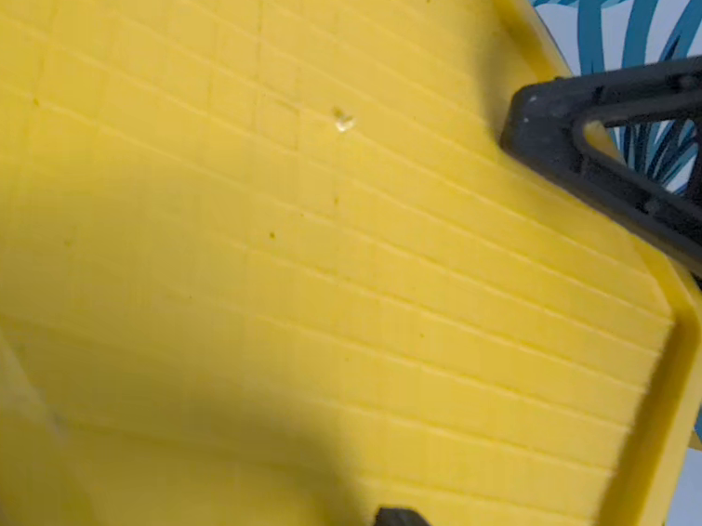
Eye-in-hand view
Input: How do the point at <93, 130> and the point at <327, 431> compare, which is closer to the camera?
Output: The point at <93, 130>
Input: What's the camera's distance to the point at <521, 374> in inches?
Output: ~5.7 in
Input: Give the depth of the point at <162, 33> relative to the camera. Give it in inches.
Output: ~3.9 in
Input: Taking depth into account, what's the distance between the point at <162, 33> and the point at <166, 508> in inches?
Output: ~2.7 in
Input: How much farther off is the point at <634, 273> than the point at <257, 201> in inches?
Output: ~3.7 in
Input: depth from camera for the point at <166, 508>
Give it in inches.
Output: ~3.2 in
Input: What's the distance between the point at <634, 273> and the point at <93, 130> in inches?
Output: ~6.2 in
